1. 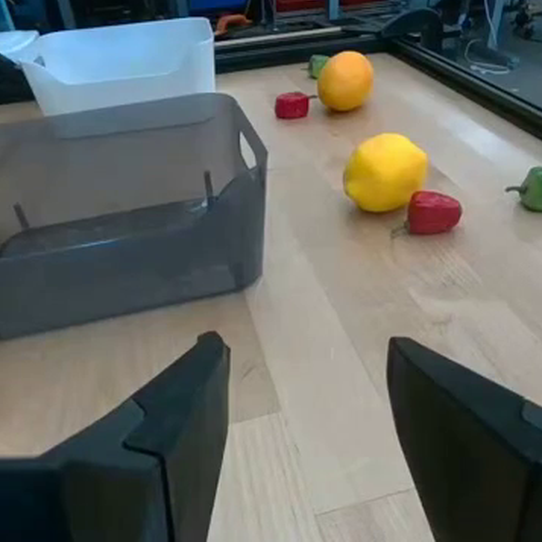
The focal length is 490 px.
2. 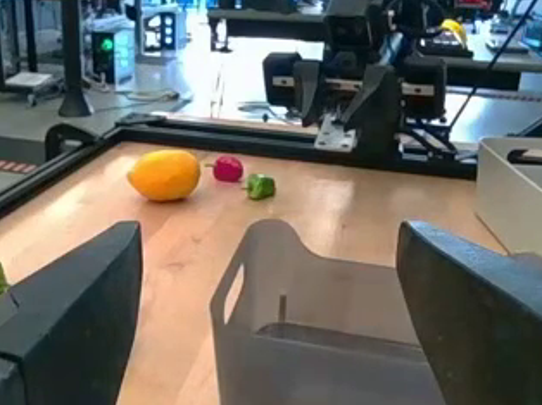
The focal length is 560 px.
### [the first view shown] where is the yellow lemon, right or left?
right

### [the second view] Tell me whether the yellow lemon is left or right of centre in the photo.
left

